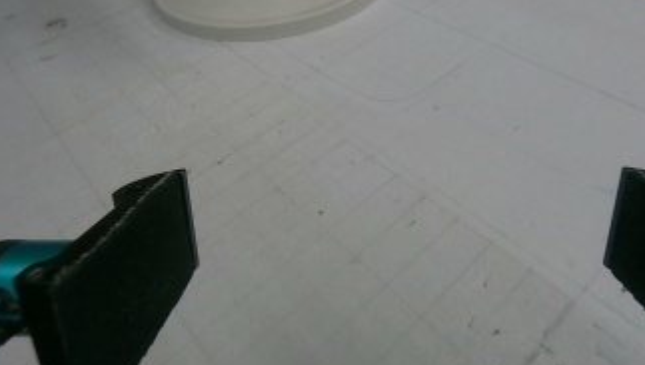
<question>The spot at (396, 40) — depth? Use a full sentence.</question>
<answer>The depth of the spot at (396, 40) is 12 inches.</answer>
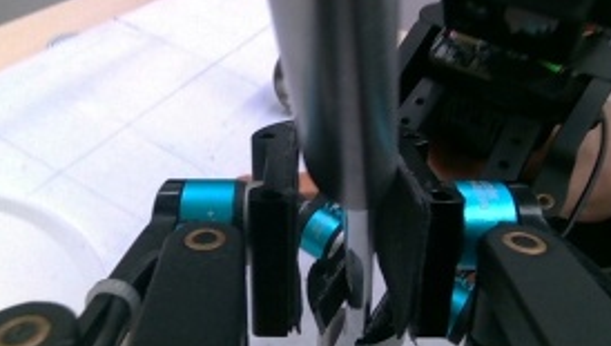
<question>The spot at (221, 27) — depth? Use a full sentence.</question>
<answer>The depth of the spot at (221, 27) is 22 inches.</answer>
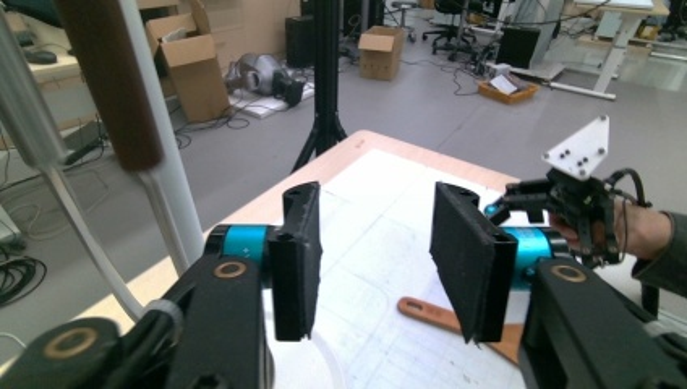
<question>The spot at (229, 243) — depth? Use a full sentence.</question>
<answer>The depth of the spot at (229, 243) is 3 inches.</answer>
